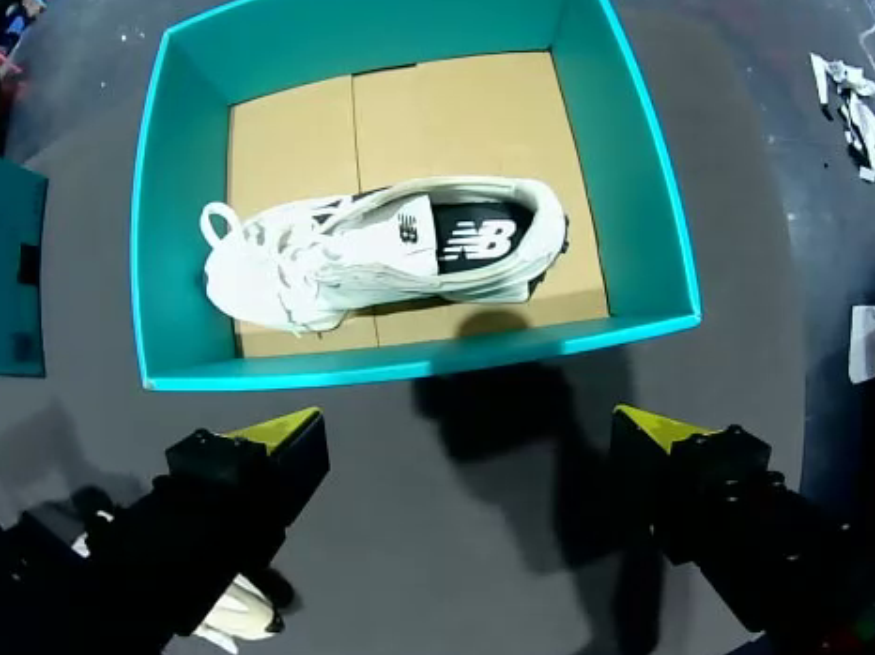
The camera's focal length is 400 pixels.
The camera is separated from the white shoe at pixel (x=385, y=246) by 9.8 inches.
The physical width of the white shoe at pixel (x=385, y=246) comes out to 3.0 inches.
